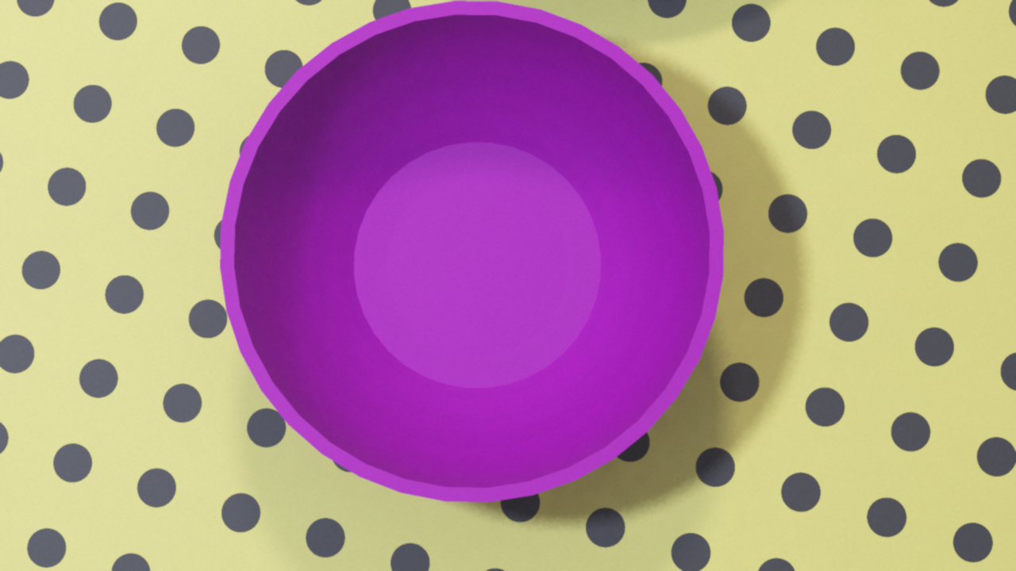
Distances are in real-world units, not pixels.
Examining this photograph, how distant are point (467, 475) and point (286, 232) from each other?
68 mm

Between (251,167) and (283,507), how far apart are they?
82mm

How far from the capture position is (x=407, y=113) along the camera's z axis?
1.752 feet

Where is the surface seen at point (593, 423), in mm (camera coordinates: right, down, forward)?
(18, 30, 516)

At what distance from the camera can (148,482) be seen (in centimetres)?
54.1

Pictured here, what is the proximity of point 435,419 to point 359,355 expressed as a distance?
2.2 cm

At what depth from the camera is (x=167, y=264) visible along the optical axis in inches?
21.44

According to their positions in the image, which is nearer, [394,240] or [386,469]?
[386,469]

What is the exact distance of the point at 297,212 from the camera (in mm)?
528

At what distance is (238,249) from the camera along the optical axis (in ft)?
1.664

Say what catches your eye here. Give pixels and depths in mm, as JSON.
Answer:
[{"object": "bowl", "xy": [471, 251], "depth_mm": 539}]

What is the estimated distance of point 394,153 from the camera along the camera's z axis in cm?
53.9

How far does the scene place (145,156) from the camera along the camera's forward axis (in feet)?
1.794

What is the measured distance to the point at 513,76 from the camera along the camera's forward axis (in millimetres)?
528

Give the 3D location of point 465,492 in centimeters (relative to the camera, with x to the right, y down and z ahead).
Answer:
(-0.9, 4.3, 50.0)

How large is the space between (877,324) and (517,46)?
0.340 ft

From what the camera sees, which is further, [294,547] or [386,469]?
[294,547]
